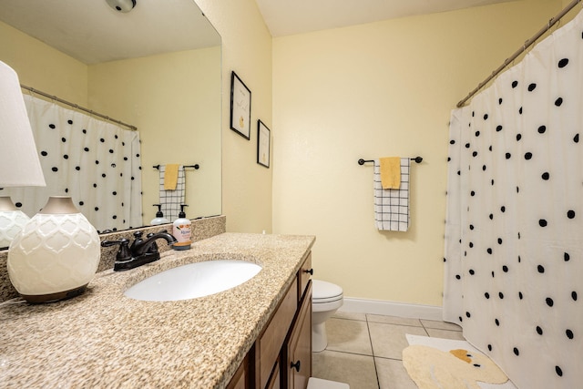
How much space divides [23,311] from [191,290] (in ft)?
1.25

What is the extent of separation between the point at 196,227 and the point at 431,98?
199 centimetres

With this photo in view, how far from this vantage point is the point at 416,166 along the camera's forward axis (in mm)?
1840

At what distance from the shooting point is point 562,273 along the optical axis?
3.05ft

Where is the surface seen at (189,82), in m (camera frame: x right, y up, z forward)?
(-0.46, 0.51, 1.03)

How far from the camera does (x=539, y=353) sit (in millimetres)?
1026

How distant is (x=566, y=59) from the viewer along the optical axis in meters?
0.93

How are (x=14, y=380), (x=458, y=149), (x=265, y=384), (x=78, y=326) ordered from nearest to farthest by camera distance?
(x=14, y=380), (x=78, y=326), (x=265, y=384), (x=458, y=149)

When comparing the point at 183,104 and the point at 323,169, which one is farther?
the point at 323,169

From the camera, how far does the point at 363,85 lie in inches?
76.4

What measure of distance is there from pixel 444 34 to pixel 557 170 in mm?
1469

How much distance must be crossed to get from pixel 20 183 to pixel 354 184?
189 cm

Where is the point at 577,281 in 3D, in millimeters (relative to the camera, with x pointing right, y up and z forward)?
(1125, -345, 885)

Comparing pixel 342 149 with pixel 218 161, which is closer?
pixel 218 161

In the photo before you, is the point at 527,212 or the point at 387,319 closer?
the point at 527,212

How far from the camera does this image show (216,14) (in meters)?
1.21

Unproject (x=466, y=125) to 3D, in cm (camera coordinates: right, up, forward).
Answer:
(131, 52, 168)

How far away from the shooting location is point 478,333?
4.75ft

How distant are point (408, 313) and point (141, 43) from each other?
238 cm

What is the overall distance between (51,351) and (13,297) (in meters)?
0.30

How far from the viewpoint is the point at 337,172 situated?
78.3 inches

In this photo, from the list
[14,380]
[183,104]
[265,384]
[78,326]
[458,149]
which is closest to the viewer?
[14,380]

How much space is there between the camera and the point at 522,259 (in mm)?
1108
